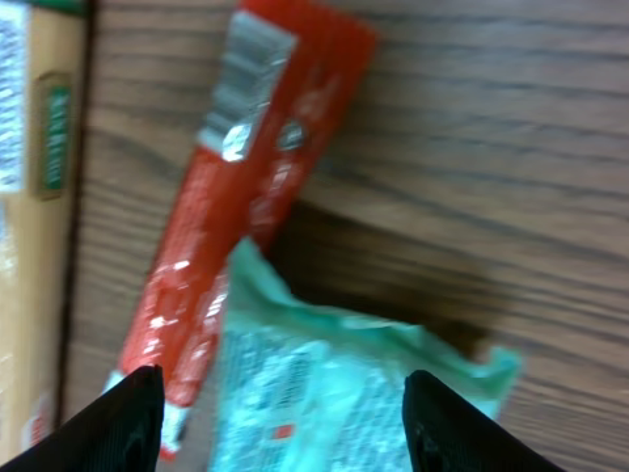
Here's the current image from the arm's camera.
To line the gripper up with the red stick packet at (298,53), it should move 0 cm to the right and 7 cm up.
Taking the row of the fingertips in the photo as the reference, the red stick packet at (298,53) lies above it.
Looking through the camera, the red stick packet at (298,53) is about 10 cm away.
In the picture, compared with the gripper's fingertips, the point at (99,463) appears lower.
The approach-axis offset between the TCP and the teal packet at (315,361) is 1 cm.
